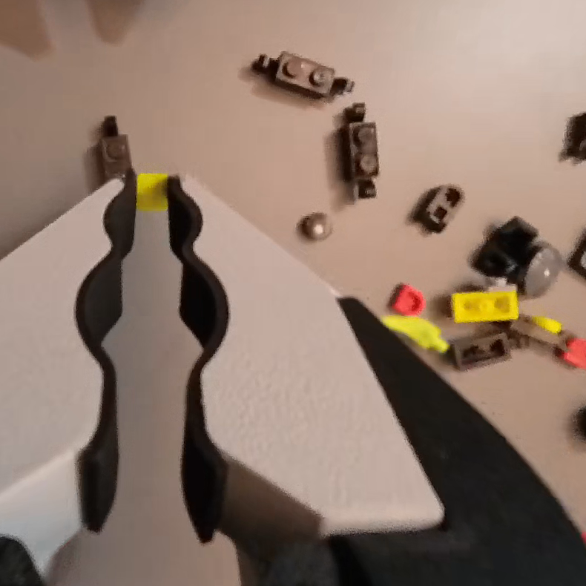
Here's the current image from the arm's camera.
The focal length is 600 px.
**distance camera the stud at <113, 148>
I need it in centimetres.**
~15.5 centimetres.

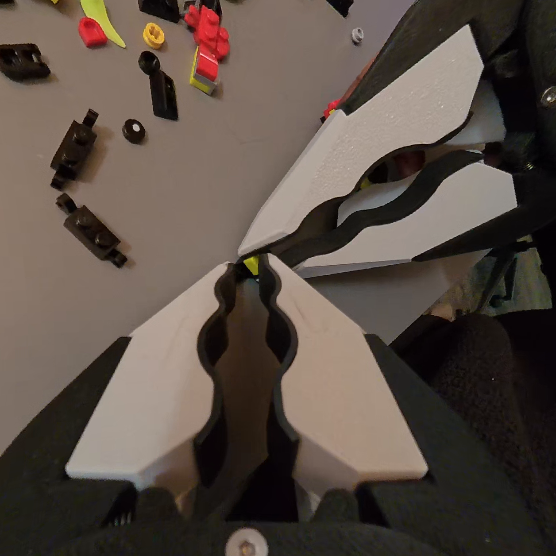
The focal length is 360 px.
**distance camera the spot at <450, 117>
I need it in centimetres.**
~12.7 centimetres.

